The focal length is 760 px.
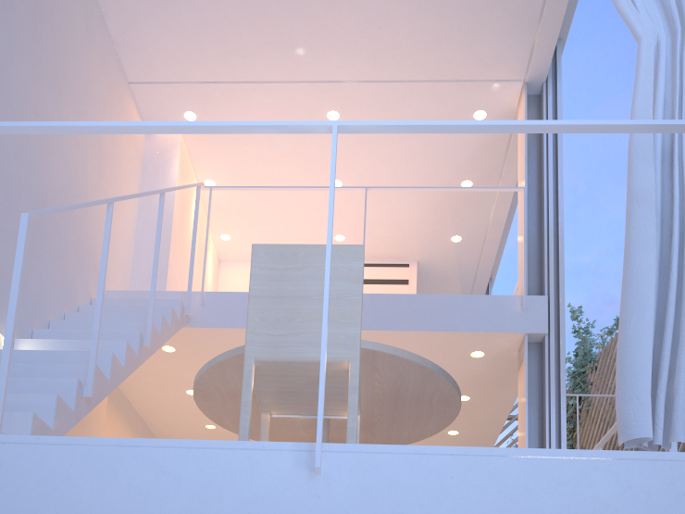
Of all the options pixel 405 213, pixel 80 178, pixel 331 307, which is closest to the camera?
pixel 331 307

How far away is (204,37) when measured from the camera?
12.2 ft

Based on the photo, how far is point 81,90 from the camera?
3319 mm

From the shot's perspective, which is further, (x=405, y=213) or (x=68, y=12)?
(x=405, y=213)

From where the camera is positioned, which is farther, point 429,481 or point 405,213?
point 405,213

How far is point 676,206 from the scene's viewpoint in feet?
4.46

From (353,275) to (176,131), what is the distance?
0.34 meters

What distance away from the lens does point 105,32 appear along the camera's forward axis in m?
3.66

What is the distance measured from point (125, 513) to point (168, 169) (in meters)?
3.16

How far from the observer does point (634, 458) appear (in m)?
1.02

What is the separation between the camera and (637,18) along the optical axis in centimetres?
157

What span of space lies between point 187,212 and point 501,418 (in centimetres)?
190

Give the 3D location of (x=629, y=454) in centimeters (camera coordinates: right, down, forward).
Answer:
(39, 25, 103)

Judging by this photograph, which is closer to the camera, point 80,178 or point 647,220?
point 647,220

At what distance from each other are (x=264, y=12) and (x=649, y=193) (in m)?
2.52

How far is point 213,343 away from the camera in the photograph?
11.1ft

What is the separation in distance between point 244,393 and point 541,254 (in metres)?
2.42

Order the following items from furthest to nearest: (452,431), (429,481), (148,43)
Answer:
(452,431), (148,43), (429,481)

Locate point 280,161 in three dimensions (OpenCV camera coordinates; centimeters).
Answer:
(-32, -44, 431)

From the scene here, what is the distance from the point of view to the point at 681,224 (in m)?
1.37

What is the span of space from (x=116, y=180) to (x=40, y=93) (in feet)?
2.47

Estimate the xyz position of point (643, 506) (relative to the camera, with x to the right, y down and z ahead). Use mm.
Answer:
(405, 313, 987)

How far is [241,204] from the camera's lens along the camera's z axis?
4596 mm
